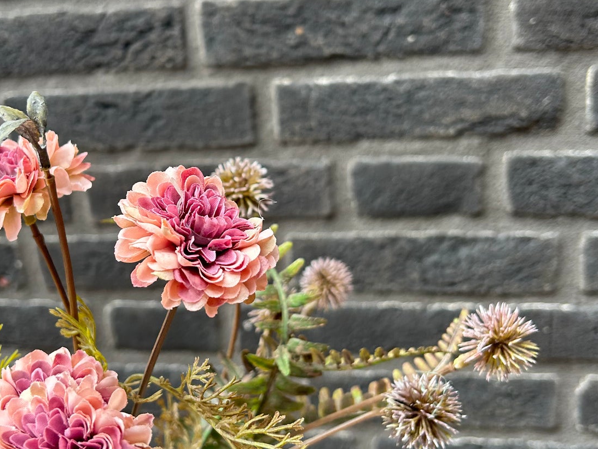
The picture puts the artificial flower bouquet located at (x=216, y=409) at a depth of 0.38 m.
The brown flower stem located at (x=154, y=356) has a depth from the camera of 0.38 m.
